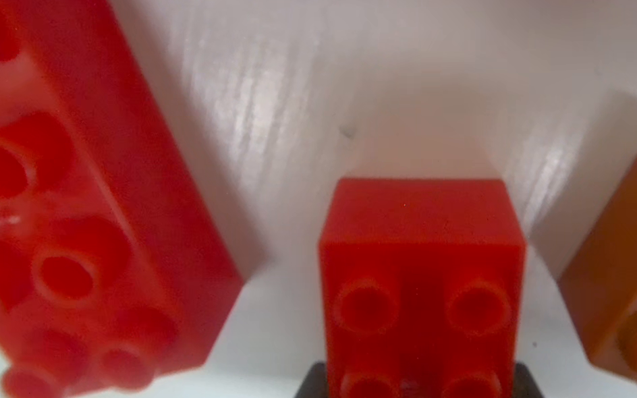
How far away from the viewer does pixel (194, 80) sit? From the lens, pixel (194, 80) is about 8.1 cm away.
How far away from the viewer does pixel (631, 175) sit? From the lens, pixel (631, 175) is about 7.1 cm away.
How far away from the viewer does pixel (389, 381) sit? From the lens, pixel (389, 381) is about 7.3 cm away.
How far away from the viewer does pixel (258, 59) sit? From the lens, pixel (258, 59) is about 7.7 cm away.
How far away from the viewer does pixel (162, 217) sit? From the lens, pixel (162, 217) is about 8.2 cm away.
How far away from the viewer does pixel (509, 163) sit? From the lens, pixel (509, 163) is about 7.7 cm away.
